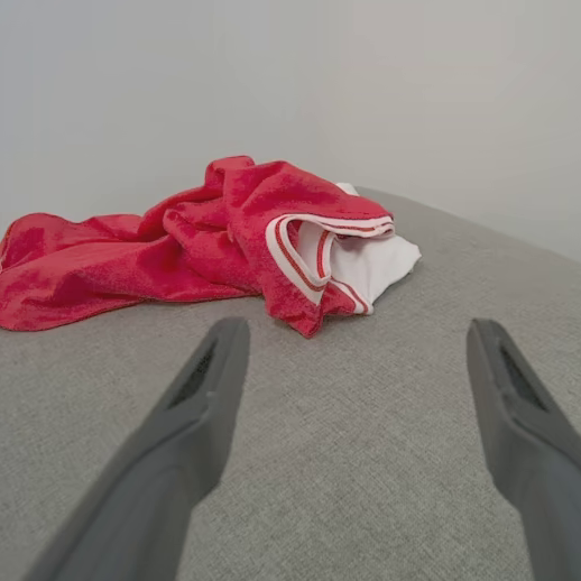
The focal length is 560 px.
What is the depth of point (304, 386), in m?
0.284
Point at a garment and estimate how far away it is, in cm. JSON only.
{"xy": [275, 234], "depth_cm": 33.0}
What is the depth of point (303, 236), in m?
0.359
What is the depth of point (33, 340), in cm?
33.2
